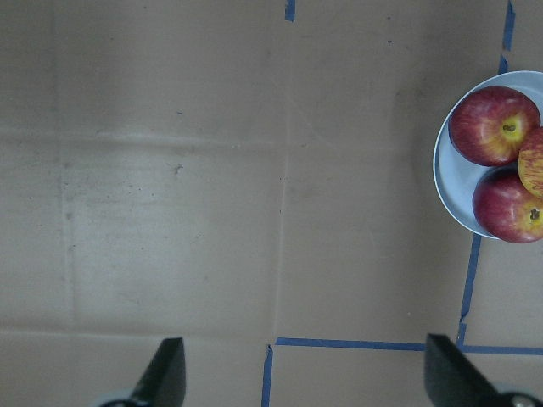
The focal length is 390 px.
- Between the surface at [25, 359] and the surface at [8, 64], which is further from where the shot was taken?
A: the surface at [8, 64]
B: the surface at [25, 359]
- B
- Is the surface at [270, 141] less than 0.19 metres from the camera?
A: Yes
B: No
- B
- For this image, determine the depth of the surface at [124, 285].
A: 0.787 metres
B: 0.471 metres
- B
- what depth is the surface at [456, 215] at
A: 0.440 metres
B: 0.222 metres
C: 0.112 metres
- A
- Camera distance of the surface at [291, 335]?
A: 0.485 metres
B: 0.906 metres
C: 0.139 metres
D: 0.260 metres
- A
- Estimate how far from the lens the surface at [238, 263] is.
A: 0.987 metres
B: 0.468 metres
- B
- If you stretched a string from the surface at [25, 359] straight to the surface at [456, 215], how long would it be?
A: 0.545 metres
B: 1.158 metres
C: 0.256 metres
D: 0.121 metres
- A
